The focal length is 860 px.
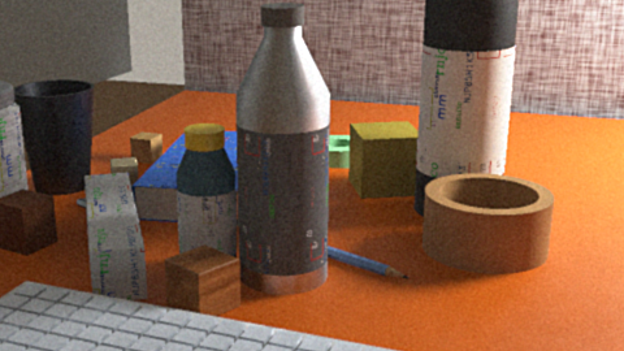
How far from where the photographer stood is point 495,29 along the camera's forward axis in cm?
71.0

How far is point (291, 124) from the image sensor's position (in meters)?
0.584

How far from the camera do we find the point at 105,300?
1.872 feet

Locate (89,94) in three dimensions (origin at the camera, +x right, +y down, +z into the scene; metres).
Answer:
(-0.212, -0.078, 0.807)

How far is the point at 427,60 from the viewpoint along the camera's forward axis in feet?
2.427

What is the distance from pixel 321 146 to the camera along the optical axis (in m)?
0.603

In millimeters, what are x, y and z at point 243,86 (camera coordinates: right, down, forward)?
(-47, -62, 596)

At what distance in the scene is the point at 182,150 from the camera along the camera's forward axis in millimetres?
856

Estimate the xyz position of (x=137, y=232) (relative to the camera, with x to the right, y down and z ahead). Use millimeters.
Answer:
(-129, 42, 625)

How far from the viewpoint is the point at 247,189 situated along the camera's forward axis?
0.608 metres

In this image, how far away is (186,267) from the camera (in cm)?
57.7

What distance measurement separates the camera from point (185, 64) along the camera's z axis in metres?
1.278
